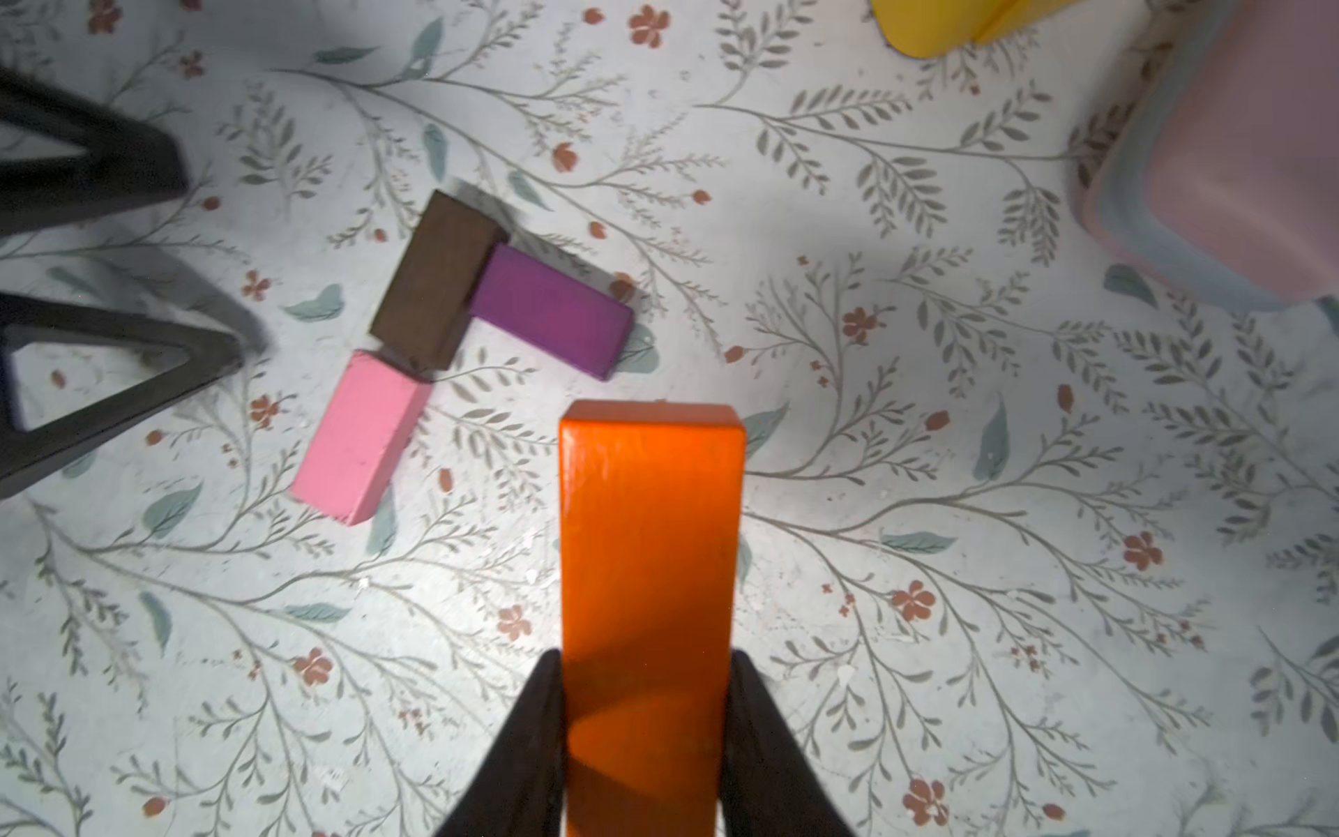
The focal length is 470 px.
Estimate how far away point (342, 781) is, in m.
0.199
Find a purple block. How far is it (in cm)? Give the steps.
Pixel: (537, 303)
Edge pixels: (481, 276), (622, 347)
Span in the image = sqrt((622 - 481)^2 + (347 - 276)^2) = 158 px
True span: about 6.0 cm
Depth = focal length * true span / span in the image = 470 * 6.0 / 158 = 17.8 cm
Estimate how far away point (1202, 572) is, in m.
0.185
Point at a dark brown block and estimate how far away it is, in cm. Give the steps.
Pixel: (420, 321)
Edge pixels: (404, 358), (473, 210)
Span in the image = sqrt((473 - 404)^2 + (358 - 210)^2) = 163 px
True span: about 6.0 cm
Depth = focal length * true span / span in the image = 470 * 6.0 / 163 = 17.3 cm
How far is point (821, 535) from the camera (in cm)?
19.2
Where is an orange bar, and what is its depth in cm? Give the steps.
Pixel: (653, 460)
Edge pixels: (563, 619), (730, 619)
Span in the image = 730 - 563 = 167 px
True span: about 2.8 cm
Depth = focal length * true span / span in the image = 470 * 2.8 / 167 = 7.9 cm
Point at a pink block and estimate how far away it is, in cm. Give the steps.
Pixel: (379, 399)
Edge pixels: (325, 513), (394, 368)
Span in the image = sqrt((394 - 325)^2 + (513 - 368)^2) = 161 px
True span: about 6.0 cm
Depth = focal length * true span / span in the image = 470 * 6.0 / 161 = 17.5 cm
